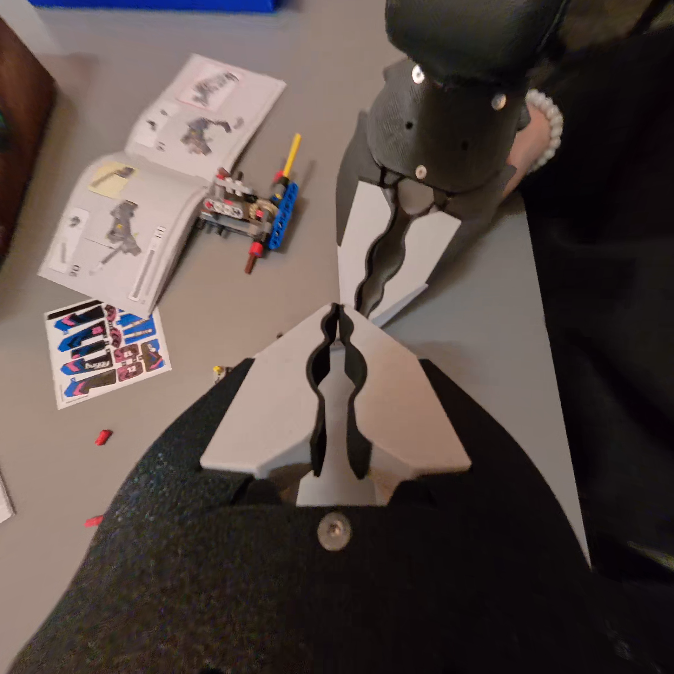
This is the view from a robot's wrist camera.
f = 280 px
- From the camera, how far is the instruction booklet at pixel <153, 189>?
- ~23.5 centimetres.
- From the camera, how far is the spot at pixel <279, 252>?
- ~24.1 centimetres.
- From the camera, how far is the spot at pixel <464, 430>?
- ~7.3 centimetres.
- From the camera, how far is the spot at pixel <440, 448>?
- ~6.8 centimetres.
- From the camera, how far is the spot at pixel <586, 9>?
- ~131.8 centimetres.
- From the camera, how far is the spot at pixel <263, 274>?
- ~23.5 centimetres.
